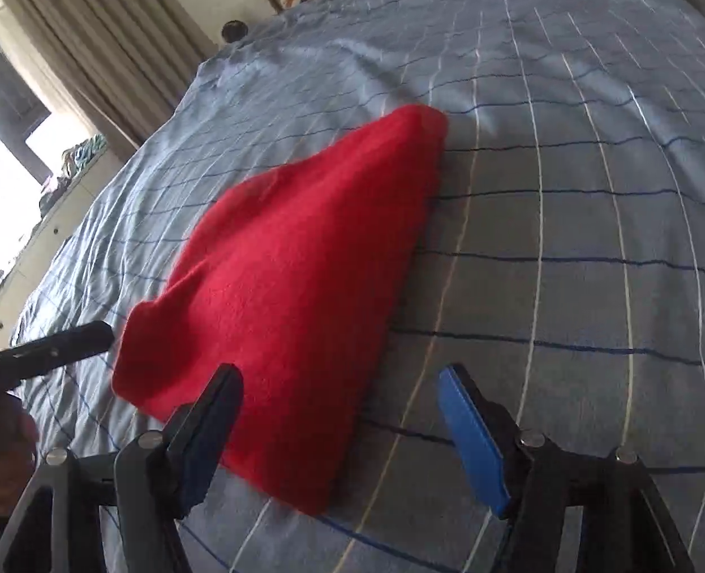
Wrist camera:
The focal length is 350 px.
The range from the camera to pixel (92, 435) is nine inches.
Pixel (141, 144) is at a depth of sixty-three inches.
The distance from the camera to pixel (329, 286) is six inches.
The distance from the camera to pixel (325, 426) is five inches.
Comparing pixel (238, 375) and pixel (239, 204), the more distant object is pixel (239, 204).
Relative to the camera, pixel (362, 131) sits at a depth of ten inches.
